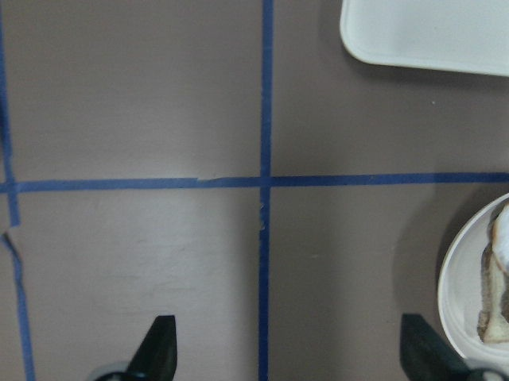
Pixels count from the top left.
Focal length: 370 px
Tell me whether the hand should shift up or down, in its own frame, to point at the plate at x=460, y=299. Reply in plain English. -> To aim directly at the plate at x=460, y=299, the end effector must shift, in its own frame, down.
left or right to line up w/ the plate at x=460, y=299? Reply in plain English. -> To line up with the plate at x=460, y=299, the gripper must shift right.
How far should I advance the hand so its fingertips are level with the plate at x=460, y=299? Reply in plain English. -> Only counting the approach direction, the plate at x=460, y=299 is forward of the fingertip plane by 17.6 centimeters.
